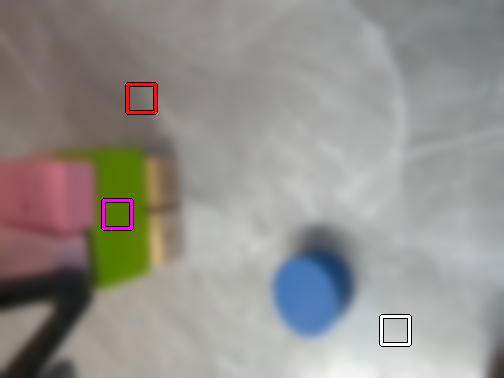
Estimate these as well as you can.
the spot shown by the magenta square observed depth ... 21.6 cm
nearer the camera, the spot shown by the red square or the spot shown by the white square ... the spot shown by the white square
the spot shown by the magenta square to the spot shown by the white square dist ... 13.3 cm
